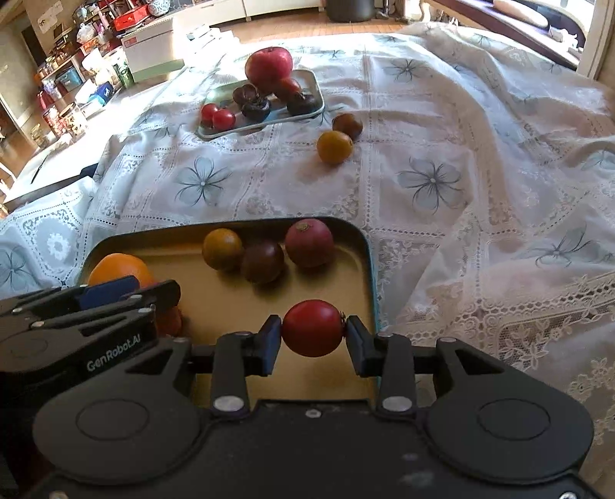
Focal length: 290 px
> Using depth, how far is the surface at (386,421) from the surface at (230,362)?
2 in
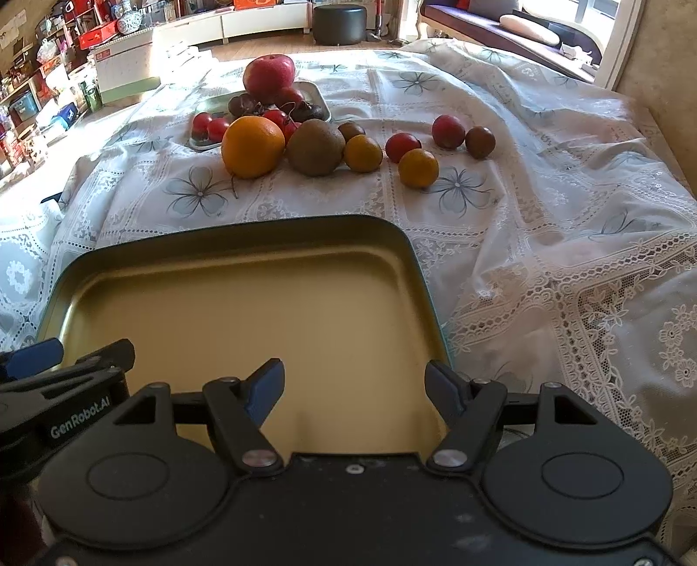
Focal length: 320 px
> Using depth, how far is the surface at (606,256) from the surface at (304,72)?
21 in
